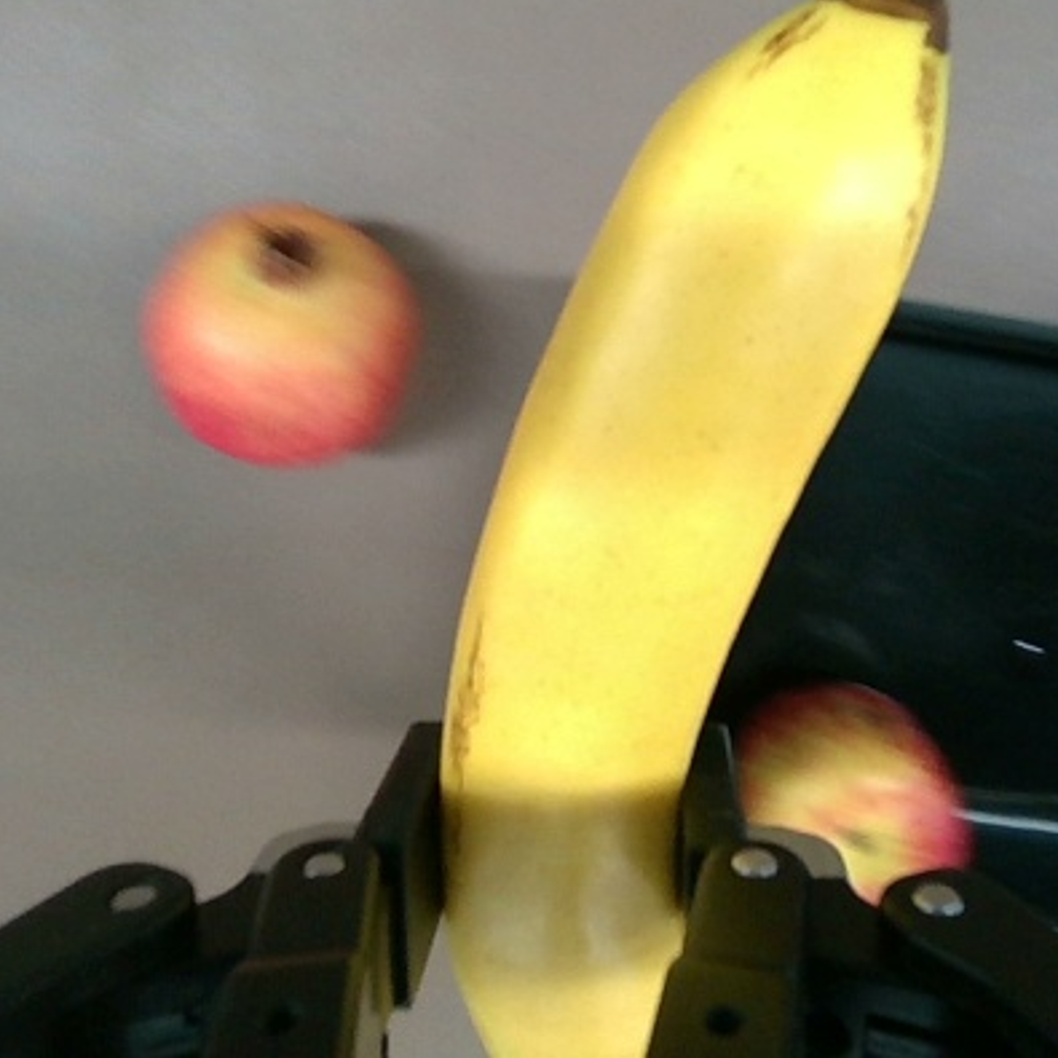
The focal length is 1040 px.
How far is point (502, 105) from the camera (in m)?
0.343
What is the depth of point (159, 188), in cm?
34.7
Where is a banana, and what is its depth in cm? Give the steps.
Location: (676, 445)
Endpoints: (510, 447), (779, 539)
Span in the image = √((779 − 510)² + (539 − 447)²) = 284 px
Real span ≈ 3.4 cm
Distance from the camera = focal length × real span / span in the image = 1040 × 3.4 / 284 = 12.5 cm
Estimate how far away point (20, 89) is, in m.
0.341
